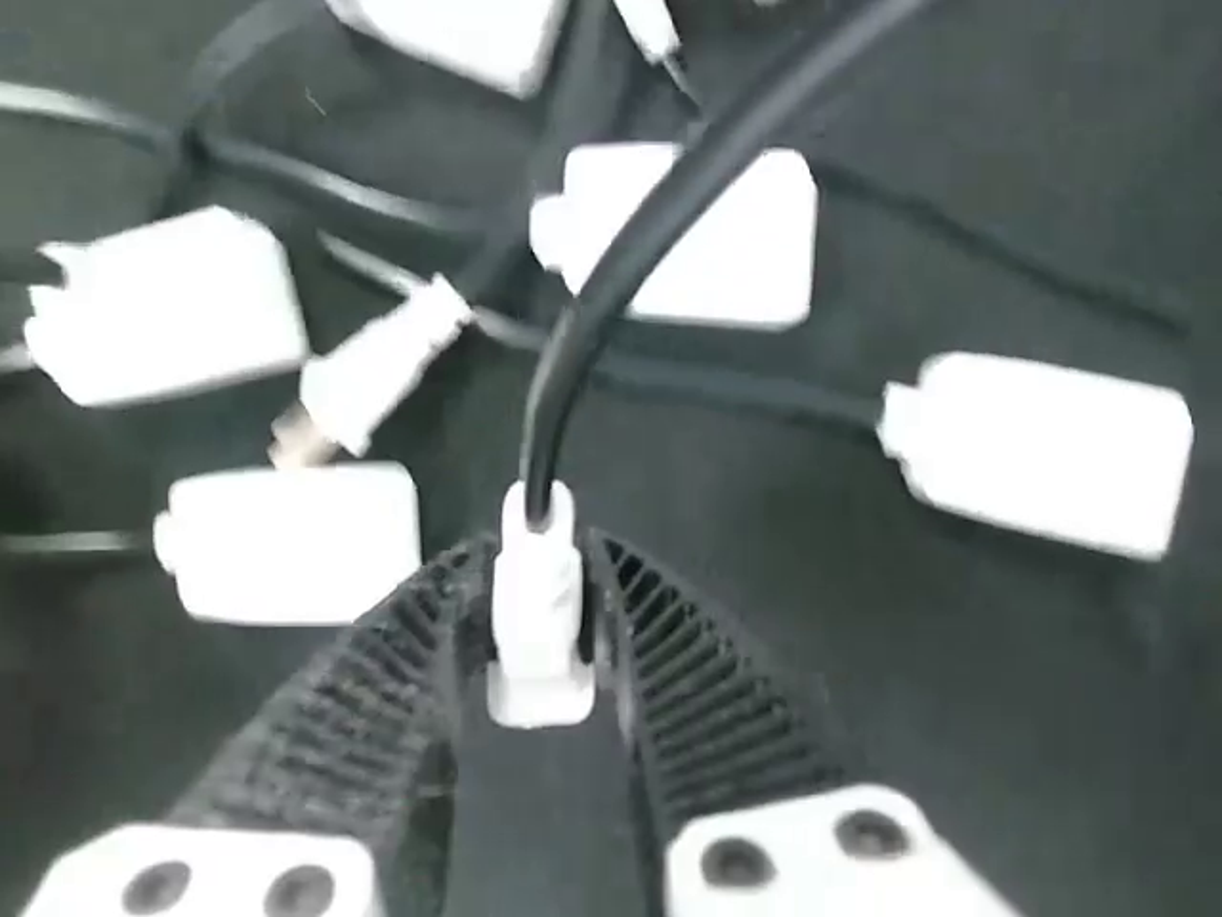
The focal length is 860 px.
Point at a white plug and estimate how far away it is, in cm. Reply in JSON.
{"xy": [539, 642], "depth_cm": 12.0}
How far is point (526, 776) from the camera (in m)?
0.21
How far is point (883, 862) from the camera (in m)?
0.07
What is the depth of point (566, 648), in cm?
12.1
